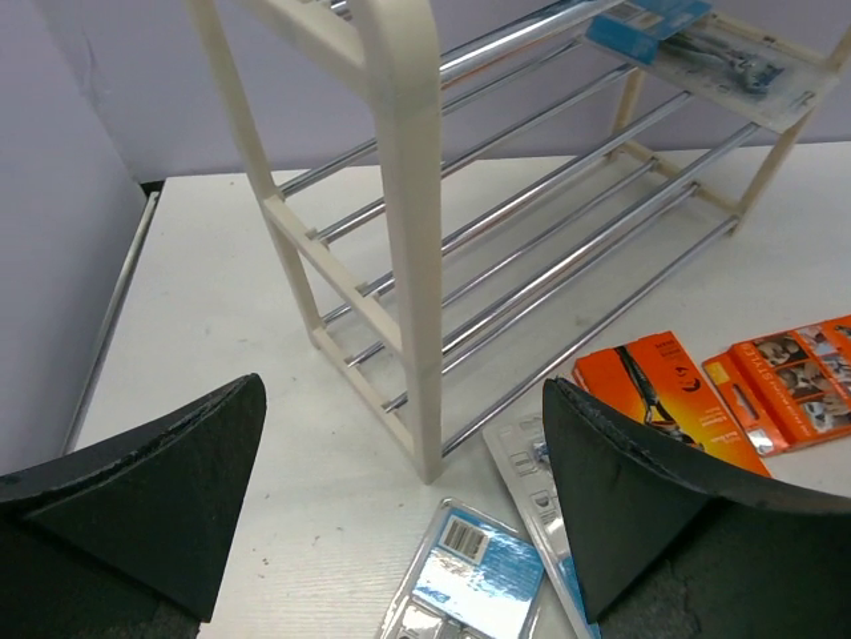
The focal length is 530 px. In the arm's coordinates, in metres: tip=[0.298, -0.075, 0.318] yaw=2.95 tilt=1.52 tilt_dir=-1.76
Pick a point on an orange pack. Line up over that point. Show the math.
Orange pack: pixel (785, 382)
Where the gripper would land: (424, 579)
Offset right in the image ≈ 0.313 m
Offset up in the image ≈ 0.156 m
Image right, in the arm's axes = (cos(yaw), sin(yaw)) = (cos(2.95), sin(2.95)) = (-0.982, 0.190)
Image up, in the arm's axes = (-sin(yaw), cos(yaw)) = (-0.190, -0.982)
Move = offset right × image right + offset up × image up = 0.313 × (-0.982, 0.190) + 0.156 × (-0.190, -0.982) = (-0.337, -0.094) m
Target = tip + move = (0.298, -0.075) + (-0.337, -0.094) = (-0.039, -0.169) m
Distance to move = √((-0.337)² + (-0.094)²) = 0.350 m
Lined up already (within 0.02 m)? 0.350 ≥ 0.02, so no
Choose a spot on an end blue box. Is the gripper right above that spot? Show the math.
End blue box: pixel (609, 32)
Where the gripper would land: (424, 579)
Offset right in the image ≈ 0.159 m
Offset up in the image ≈ 0.393 m
Image right, in the arm's axes = (cos(yaw), sin(yaw)) = (cos(2.95), sin(2.95)) = (-0.982, 0.190)
Image up, in the arm's axes = (-sin(yaw), cos(yaw)) = (-0.190, -0.982)
Move = offset right × image right + offset up × image up = 0.159 × (-0.982, 0.190) + 0.393 × (-0.190, -0.982) = (-0.231, -0.356) m
Target = tip + move = (0.298, -0.075) + (-0.231, -0.356) = (0.067, -0.431) m
Distance to move = √((-0.231)² + (-0.356)²) = 0.424 m
Lined up (within 0.02 m)? 0.424 ≥ 0.02, so no
